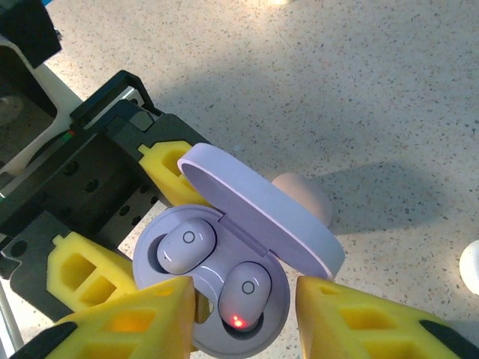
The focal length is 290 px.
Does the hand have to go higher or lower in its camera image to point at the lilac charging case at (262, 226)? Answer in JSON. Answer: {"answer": "up"}
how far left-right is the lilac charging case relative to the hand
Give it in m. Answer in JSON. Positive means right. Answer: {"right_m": 0.006}
